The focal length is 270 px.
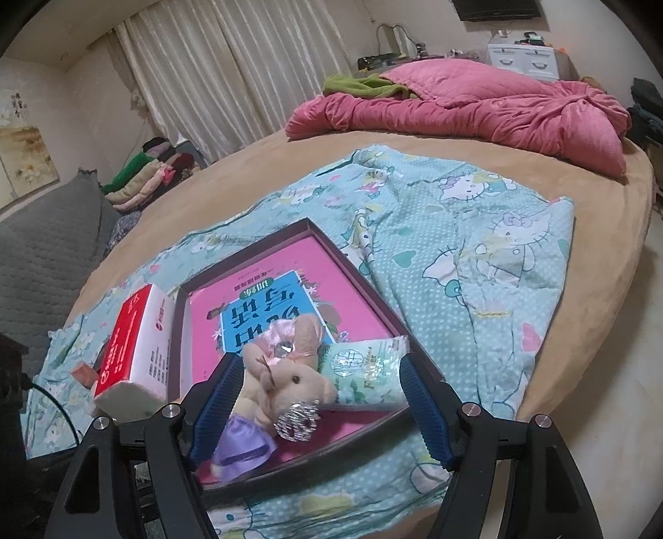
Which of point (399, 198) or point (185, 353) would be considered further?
point (399, 198)

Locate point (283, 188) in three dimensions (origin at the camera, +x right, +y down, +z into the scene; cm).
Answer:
(-12.0, -20.5, 64.0)

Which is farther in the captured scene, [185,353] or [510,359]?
[185,353]

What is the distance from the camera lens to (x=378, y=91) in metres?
0.849

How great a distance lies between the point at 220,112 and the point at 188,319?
2775 mm

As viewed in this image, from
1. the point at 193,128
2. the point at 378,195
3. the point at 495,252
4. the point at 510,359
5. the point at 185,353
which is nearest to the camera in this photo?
the point at 510,359

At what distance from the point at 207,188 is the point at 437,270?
1.059 m

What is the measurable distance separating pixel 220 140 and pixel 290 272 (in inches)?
108.14

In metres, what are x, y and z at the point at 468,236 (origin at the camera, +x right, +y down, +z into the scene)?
(0.160, -0.040, 0.281)

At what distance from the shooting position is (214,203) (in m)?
0.776

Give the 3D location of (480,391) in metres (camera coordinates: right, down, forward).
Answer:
(0.114, 0.090, 0.162)

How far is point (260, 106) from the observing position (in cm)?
242.8

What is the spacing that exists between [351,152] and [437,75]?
498 millimetres

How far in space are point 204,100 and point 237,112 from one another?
1.278 feet

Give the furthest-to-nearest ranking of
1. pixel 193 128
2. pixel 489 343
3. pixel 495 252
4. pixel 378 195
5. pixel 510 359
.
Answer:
1. pixel 193 128
2. pixel 378 195
3. pixel 495 252
4. pixel 489 343
5. pixel 510 359

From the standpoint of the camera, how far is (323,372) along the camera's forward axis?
0.185 metres

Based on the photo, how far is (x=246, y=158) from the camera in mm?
1236

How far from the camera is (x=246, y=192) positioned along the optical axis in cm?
73.6

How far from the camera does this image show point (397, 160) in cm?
50.3

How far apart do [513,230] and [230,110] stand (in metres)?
2.921

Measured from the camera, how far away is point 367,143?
2.383 feet

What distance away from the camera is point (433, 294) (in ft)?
0.790
